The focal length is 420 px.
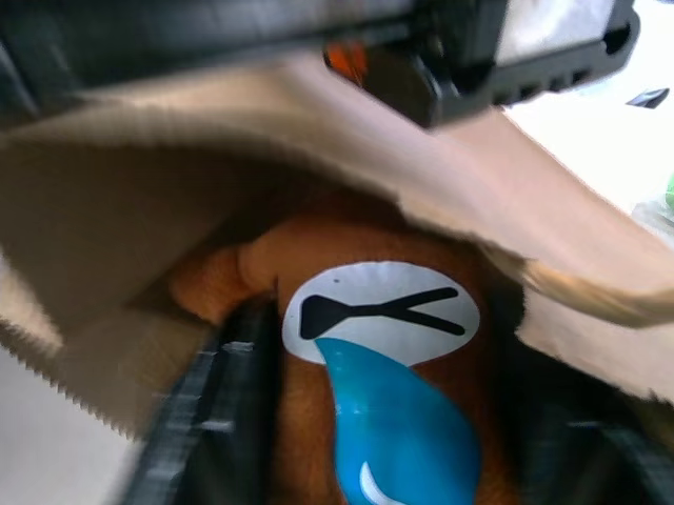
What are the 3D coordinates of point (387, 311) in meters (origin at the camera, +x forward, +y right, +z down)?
(0.075, 0.010, 0.011)

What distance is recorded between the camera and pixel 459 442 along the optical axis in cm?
6.6

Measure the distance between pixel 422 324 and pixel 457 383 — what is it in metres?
0.011

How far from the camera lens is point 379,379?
2.79 inches

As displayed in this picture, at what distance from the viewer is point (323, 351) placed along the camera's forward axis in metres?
0.075

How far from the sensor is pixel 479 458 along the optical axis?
6.6 cm

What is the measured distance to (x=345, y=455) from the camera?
2.69 inches

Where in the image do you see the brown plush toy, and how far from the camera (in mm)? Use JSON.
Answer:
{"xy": [379, 347], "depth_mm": 73}

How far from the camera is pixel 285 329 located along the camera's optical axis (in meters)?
0.078

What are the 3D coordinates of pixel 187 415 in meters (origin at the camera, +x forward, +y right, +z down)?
(0.060, -0.021, 0.024)

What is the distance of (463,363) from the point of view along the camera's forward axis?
7.1cm

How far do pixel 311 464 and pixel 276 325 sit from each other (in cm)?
2.5

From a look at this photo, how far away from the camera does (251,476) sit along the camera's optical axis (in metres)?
0.069

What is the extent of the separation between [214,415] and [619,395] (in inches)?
2.39
